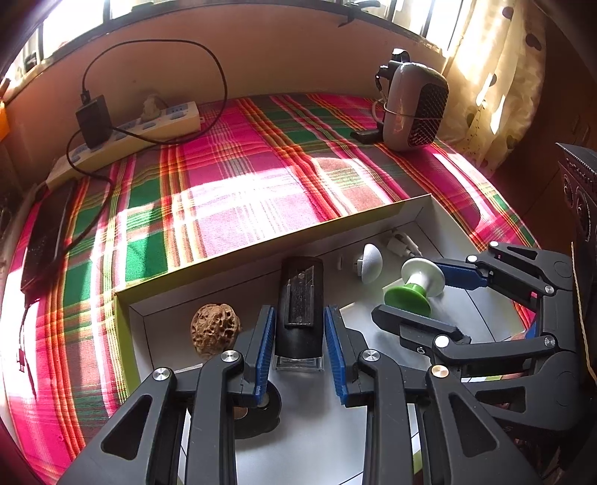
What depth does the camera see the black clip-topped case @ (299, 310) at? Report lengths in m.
0.117 m.
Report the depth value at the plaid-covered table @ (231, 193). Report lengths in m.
0.192 m.
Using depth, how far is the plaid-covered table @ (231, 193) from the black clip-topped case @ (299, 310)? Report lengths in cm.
12.6 cm.
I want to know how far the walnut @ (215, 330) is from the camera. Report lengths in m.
0.100 m.
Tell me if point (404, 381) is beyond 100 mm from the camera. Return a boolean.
False
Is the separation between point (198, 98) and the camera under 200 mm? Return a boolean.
False
